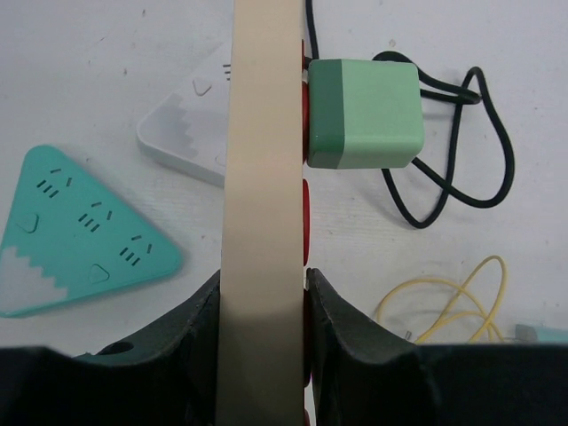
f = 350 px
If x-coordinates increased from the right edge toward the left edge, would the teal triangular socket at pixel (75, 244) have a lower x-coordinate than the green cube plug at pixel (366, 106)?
no
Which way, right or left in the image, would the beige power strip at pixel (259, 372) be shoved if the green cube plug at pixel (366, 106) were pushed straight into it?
left
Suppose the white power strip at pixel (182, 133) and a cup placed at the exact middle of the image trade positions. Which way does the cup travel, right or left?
left
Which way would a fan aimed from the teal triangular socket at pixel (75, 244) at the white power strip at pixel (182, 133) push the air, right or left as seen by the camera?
right
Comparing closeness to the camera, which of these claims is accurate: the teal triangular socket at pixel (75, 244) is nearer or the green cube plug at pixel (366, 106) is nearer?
the green cube plug is nearer
